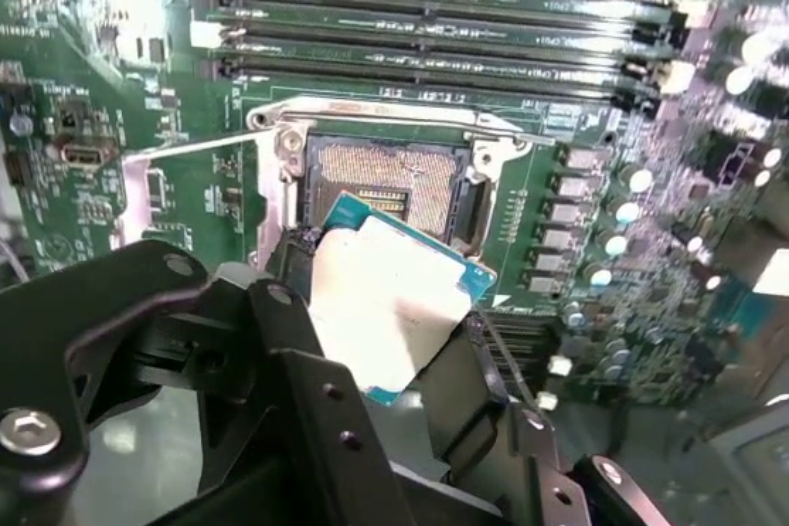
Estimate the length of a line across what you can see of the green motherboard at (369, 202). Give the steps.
Real size ~ 28.8 cm
Endpoints: (20, 202), (759, 202)
Size in the image = 759 - 20 = 739 px
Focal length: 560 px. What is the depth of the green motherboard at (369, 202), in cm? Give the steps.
Depth = focal length * real size / size in the image = 560 * 28.8 / 739 = 21.8 cm
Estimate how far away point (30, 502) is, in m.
0.059
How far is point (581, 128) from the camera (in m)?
0.198
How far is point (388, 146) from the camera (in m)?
0.202
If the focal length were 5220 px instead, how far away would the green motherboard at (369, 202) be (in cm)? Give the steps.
Depth = focal length * real size / size in the image = 5220 * 28.8 / 739 = 203.4 cm
